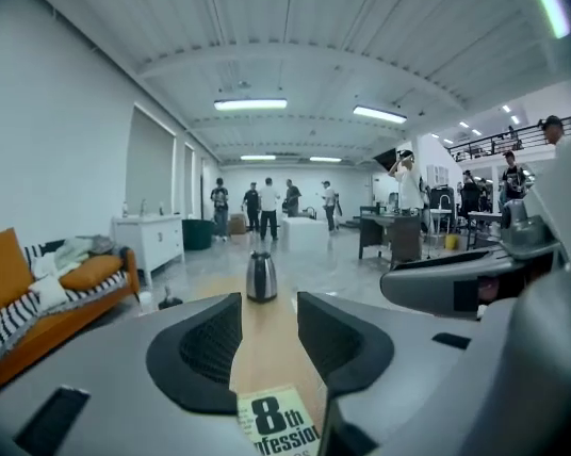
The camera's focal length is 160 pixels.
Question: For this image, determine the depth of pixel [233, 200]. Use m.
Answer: 4.83 metres

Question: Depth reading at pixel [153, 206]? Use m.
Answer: 2.29 metres

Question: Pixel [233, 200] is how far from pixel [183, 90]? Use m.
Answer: 3.36 metres

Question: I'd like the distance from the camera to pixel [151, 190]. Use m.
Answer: 2.20 metres

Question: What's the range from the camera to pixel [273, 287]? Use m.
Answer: 0.71 metres

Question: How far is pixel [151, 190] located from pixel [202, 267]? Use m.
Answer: 1.65 metres

